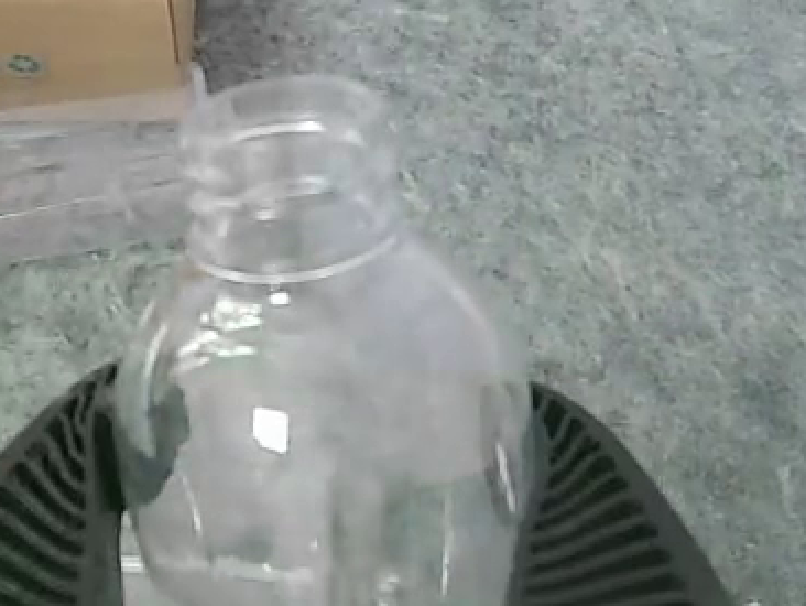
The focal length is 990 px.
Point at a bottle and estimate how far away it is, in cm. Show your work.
Position in the image: (322, 395)
Endpoints: (117, 417), (529, 417)
Span in pixels = 529 − 117 = 412 px
True span ≈ 5.0 cm
Distance from the camera = focal length × true span ÷ span in pixels = 990 × 5.0 ÷ 412 = 12.0 cm
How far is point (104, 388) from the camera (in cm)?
12.7
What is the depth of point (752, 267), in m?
0.259
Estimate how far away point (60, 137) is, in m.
0.268
